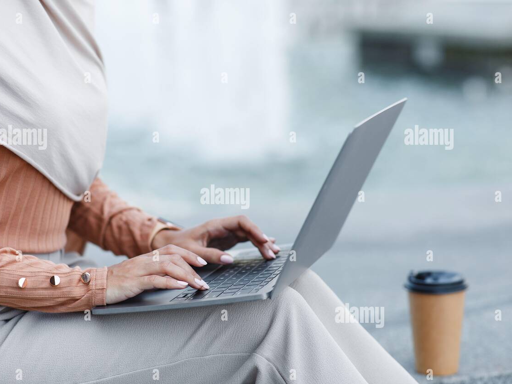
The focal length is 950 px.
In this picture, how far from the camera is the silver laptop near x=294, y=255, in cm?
Around 92.2 cm
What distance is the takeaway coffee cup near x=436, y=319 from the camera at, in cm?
Around 154.6 cm
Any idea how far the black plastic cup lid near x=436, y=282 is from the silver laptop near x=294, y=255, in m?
Around 0.688 m
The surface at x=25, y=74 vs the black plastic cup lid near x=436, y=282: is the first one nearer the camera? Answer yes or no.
Yes
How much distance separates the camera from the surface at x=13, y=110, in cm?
Around 99.4 cm
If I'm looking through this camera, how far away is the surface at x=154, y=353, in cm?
Around 95.4 cm
